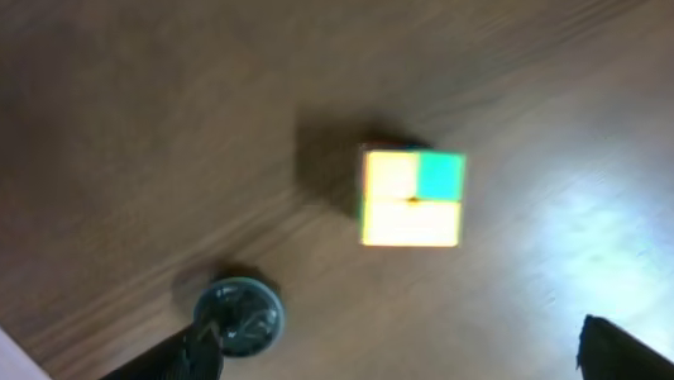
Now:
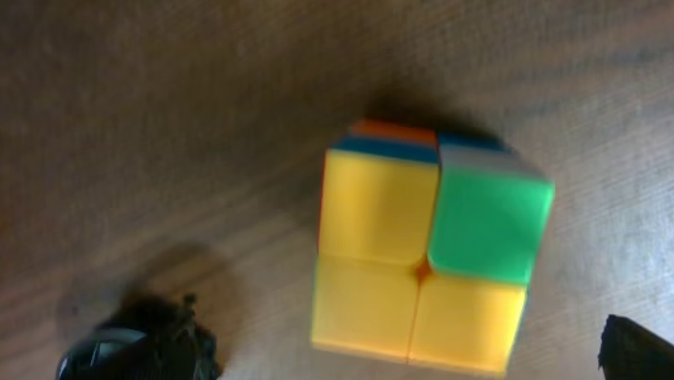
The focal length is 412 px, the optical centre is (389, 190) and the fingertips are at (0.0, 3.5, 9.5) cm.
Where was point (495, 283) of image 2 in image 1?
[446, 202]
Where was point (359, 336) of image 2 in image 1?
[387, 236]
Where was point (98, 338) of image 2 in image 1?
[217, 285]
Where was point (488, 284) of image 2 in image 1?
[443, 203]
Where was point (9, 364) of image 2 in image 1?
[134, 330]
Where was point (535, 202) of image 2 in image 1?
[460, 164]
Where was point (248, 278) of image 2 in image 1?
[301, 242]
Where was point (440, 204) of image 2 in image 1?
[418, 169]
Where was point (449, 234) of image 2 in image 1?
[423, 182]
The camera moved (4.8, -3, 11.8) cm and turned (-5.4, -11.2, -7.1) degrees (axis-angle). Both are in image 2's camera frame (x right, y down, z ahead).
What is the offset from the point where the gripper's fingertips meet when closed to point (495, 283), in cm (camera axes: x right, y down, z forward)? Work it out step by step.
In image 1: (446, 202)
Lens distortion: small
With the camera's turn undone = (446, 202) rotated by (5.4, 11.2, 7.1) degrees = (532, 175)
Parallax in y = 175 - 283 = -108 px
Pixels from centre = 175 - 190 = -15 px
Depth = (focal length * move down - pixels from centre * move ahead) / parallax = (412 * (-3) - (-15) * 11.8) / (-108) = (-1236 - (-177)) / (-108) = -1059 / (-108) = 9.8 cm
Right of the camera = (x - centre x) * depth / focal length = (495 - 389) * 9.8 / 412 = 2.5 cm
Down from the camera = (y - centre y) * depth / focal length = (283 - 190) * 9.8 / 412 = 2.2 cm
Offset = (right, down, depth) - fingertips = (2.5, 2.2, 9.8) - (0.0, 3.5, 9.5) = (2.5, -1.3, 0.3) cm
Would closing now pinch that exact spot? maybe
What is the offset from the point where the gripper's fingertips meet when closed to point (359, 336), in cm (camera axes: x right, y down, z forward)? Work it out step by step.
In image 1: (387, 236)
Lens distortion: small
With the camera's turn undone = (387, 236) rotated by (5.4, 11.2, 7.1) degrees = (465, 202)
Parallax in y = 202 - 336 = -134 px
Pixels from centre = 202 - 190 = 12 px
Depth = (focal length * move down - pixels from centre * move ahead) / parallax = (412 * (-3) - 12 * 11.8) / (-134) = (-1236 - 141.6) / (-134) = -1377.6 / (-134) = 10.3 cm
Right of the camera = (x - centre x) * depth / focal length = (359 - 389) * 10.3 / 412 = -0.8 cm
Down from the camera = (y - centre y) * depth / focal length = (336 - 190) * 10.3 / 412 = 3.7 cm
Offset = (right, down, depth) - fingertips = (-0.8, 3.7, 10.3) - (0.0, 3.5, 9.5) = (-0.8, 0.2, 0.8) cm
Would closing now pinch that exact spot? maybe
